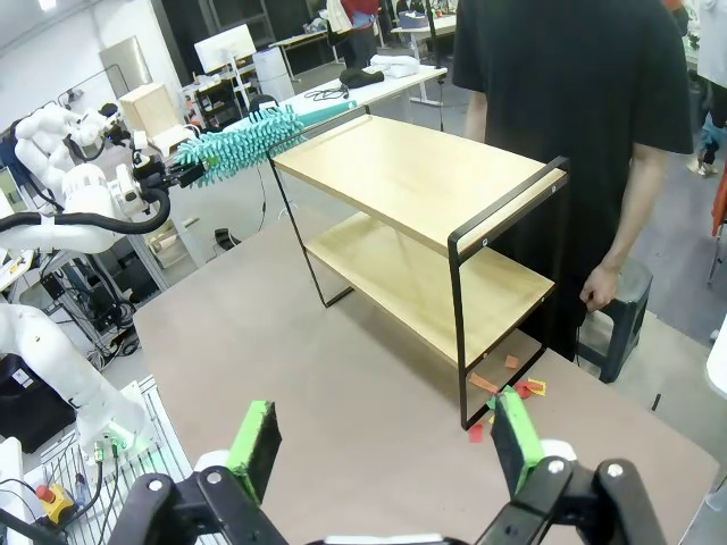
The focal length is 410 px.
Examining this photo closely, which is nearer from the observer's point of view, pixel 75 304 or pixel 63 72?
pixel 75 304

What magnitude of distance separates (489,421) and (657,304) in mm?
1582

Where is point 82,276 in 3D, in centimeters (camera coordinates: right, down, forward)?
(-180.7, -3.4, 222.2)

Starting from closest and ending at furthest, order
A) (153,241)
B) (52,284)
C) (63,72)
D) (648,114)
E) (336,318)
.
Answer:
(648,114) < (336,318) < (52,284) < (153,241) < (63,72)

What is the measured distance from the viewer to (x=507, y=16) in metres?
0.58

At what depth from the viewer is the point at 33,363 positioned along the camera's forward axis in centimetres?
58.5

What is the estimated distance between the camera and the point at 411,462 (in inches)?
22.37

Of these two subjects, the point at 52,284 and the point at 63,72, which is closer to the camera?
the point at 52,284

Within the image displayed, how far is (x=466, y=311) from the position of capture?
551 mm

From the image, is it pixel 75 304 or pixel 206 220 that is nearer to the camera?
pixel 75 304

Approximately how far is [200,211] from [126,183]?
2.77m

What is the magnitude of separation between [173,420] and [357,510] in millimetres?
410

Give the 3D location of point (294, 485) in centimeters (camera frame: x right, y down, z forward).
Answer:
(-10.4, 31.6, 57.7)

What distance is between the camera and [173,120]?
2.07 metres

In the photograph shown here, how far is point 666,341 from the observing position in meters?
1.46

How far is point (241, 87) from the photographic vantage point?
4.70 m

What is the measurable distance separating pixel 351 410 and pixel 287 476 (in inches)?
6.01

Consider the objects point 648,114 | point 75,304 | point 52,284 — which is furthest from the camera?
point 75,304

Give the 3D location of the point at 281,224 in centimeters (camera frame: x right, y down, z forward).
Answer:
(-23.0, -16.4, 114.6)

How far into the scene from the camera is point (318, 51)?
6.63 metres

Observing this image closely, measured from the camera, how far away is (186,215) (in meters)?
3.34

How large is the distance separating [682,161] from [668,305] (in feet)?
5.52

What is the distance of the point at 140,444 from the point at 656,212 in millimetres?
2761
